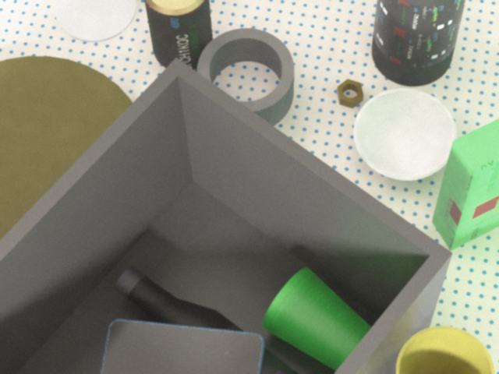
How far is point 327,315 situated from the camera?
1202 millimetres

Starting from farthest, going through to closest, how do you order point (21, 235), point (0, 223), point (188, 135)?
point (0, 223)
point (188, 135)
point (21, 235)

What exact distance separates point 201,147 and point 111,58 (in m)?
0.219

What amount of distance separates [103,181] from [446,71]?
0.434 m

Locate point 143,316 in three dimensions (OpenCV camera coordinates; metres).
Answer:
(-0.104, 0.128, 1.276)

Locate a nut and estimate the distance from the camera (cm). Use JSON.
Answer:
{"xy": [350, 86], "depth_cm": 137.6}

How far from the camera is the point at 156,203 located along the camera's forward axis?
1.288 metres

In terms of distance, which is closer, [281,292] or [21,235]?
[21,235]

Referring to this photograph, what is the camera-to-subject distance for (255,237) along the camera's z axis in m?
1.309

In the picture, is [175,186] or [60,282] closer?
[60,282]

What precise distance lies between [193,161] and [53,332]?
21.8 centimetres

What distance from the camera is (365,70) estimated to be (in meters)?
1.392

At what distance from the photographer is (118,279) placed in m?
1.247

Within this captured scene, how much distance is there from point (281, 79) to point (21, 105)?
28.1cm

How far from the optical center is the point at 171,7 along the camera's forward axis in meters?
1.287

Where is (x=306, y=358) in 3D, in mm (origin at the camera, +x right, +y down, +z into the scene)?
(56, 167, 1254)

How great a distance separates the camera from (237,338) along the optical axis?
118.9 centimetres

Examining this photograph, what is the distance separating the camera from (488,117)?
1364mm
